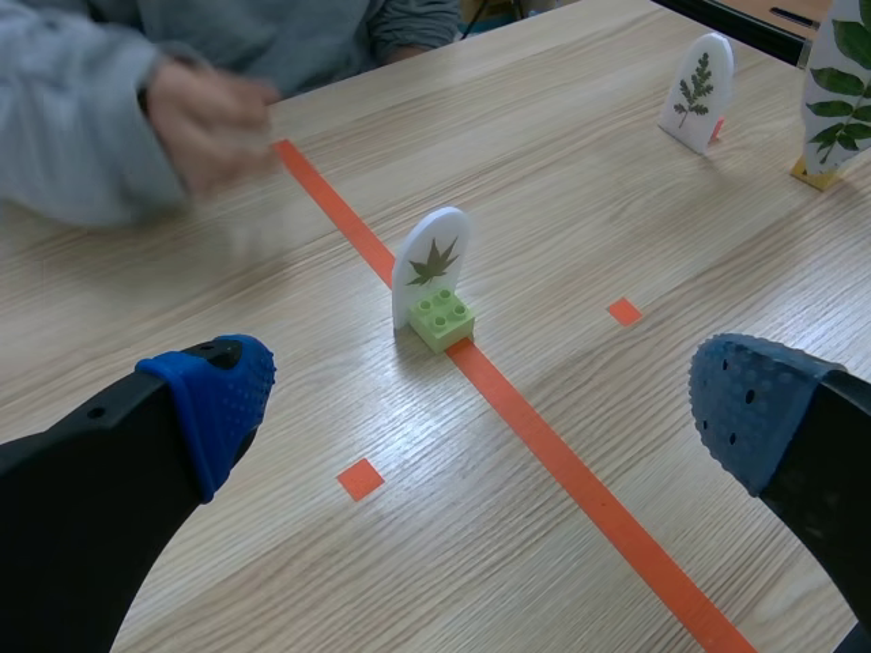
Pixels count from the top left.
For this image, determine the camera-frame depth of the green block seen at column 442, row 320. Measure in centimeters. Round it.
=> About 35 centimeters
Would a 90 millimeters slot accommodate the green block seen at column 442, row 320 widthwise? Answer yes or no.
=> Yes
